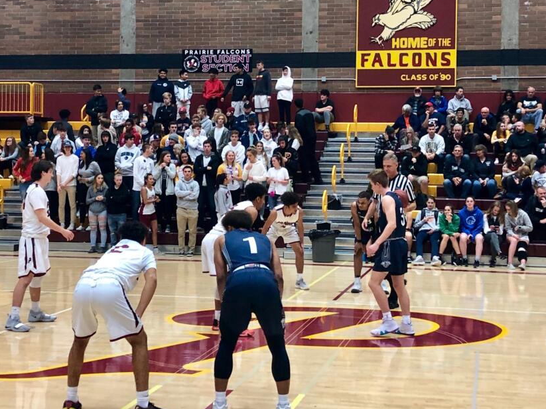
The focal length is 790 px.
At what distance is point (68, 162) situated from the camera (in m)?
18.8

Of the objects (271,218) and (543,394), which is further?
(271,218)

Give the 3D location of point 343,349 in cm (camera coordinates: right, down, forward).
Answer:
(76, 156, 857)

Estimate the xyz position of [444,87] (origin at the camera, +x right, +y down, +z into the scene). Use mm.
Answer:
(5020, -3431, 23076)

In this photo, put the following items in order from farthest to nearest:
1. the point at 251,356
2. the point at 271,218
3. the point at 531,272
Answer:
1. the point at 531,272
2. the point at 271,218
3. the point at 251,356

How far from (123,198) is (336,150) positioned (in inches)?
276

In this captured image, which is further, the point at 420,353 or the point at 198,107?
the point at 198,107

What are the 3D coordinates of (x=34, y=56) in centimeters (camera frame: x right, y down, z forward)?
(-760, -473, 2566)

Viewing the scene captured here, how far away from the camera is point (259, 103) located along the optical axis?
71.6ft

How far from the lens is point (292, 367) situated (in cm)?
773

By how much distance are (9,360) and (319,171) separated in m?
13.6

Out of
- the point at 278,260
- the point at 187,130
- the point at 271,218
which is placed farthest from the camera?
the point at 187,130

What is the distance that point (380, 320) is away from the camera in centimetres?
1024

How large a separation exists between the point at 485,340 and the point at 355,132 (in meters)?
14.4

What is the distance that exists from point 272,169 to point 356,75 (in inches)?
282

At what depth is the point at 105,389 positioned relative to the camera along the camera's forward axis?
6942 mm

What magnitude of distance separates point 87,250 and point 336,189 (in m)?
6.46

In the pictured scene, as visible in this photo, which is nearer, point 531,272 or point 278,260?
point 278,260

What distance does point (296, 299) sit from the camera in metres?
11.9

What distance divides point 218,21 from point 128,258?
1925 cm

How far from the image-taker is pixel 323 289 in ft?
42.5

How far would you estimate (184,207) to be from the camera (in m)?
17.8

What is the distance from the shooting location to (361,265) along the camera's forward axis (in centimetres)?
1226
